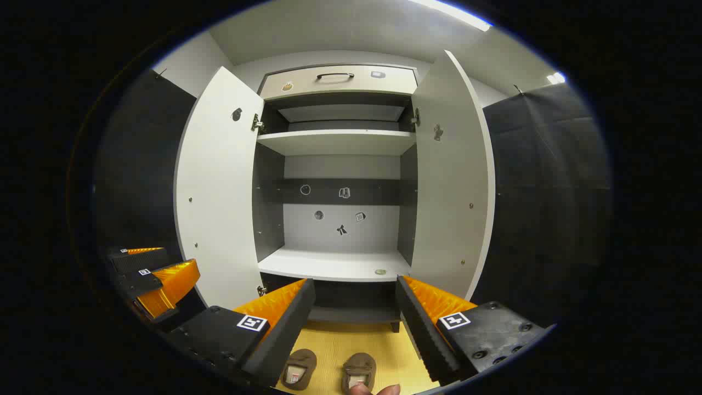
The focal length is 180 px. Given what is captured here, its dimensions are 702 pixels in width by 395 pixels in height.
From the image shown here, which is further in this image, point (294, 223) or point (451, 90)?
point (294, 223)

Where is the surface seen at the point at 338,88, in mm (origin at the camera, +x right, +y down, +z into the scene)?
(-40, -373, 410)

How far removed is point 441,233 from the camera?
302 millimetres

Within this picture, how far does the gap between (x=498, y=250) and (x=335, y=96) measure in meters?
1.19

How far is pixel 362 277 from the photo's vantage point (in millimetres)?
456

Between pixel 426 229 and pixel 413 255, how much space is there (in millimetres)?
115

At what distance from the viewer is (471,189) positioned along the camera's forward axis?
0.690ft

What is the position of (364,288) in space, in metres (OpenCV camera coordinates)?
(0.053, 0.420, 0.664)

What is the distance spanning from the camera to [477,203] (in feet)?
0.65

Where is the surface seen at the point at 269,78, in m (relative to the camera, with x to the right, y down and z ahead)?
(-0.281, -0.475, 0.401)

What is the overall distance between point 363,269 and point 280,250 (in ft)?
1.12

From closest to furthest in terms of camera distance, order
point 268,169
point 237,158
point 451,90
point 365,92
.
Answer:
point 451,90 < point 237,158 < point 365,92 < point 268,169

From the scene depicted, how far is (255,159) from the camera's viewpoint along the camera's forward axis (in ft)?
1.50

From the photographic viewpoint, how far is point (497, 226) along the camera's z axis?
78.3 centimetres

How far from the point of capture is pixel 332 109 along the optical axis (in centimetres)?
55.5

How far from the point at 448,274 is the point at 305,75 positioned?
694mm

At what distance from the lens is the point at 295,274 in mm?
451

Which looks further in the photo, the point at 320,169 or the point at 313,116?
the point at 320,169

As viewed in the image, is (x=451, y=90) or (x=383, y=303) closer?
(x=451, y=90)

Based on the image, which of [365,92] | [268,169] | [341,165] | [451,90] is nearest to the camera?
[451,90]

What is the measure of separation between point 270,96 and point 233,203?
1.244 feet

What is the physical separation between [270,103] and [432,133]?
1.637ft

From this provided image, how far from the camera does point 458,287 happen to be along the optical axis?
0.699 feet
